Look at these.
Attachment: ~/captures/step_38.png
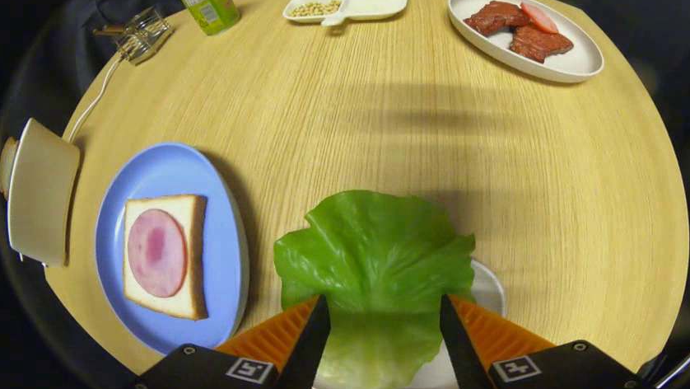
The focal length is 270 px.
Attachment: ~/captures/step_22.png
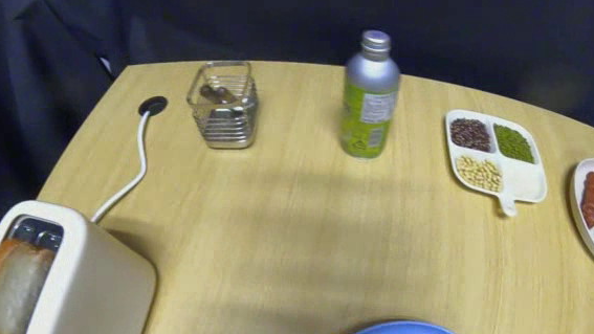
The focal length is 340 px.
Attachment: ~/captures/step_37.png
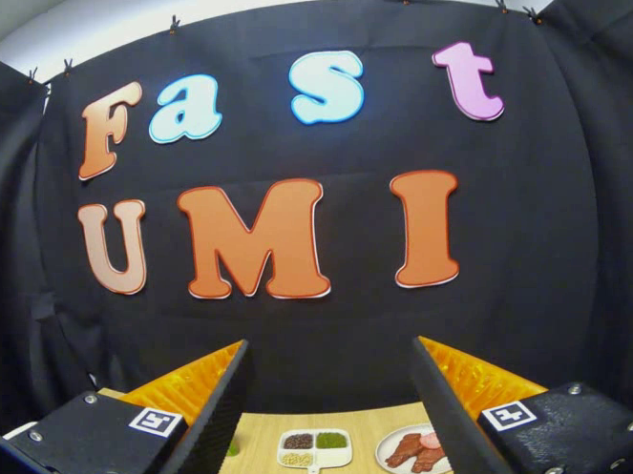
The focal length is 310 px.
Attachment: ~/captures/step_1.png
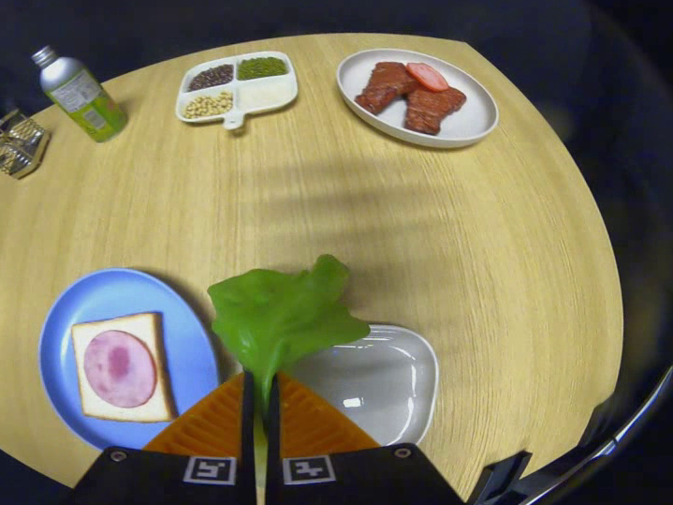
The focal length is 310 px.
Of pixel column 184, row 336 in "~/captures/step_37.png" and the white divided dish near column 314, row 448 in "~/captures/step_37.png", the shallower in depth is the white divided dish near column 314, row 448 in "~/captures/step_37.png".
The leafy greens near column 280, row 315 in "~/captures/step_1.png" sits 0.16 meters from the camera.
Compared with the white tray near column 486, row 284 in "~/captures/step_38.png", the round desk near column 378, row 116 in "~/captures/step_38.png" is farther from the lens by 0.07 meters.
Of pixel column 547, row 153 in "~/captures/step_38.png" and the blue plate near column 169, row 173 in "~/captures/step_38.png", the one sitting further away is the blue plate near column 169, row 173 in "~/captures/step_38.png".
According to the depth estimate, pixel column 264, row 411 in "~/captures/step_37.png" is 0.74 meters from the camera.
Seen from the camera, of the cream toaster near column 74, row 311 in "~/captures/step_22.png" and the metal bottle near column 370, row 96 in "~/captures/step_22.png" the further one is the metal bottle.
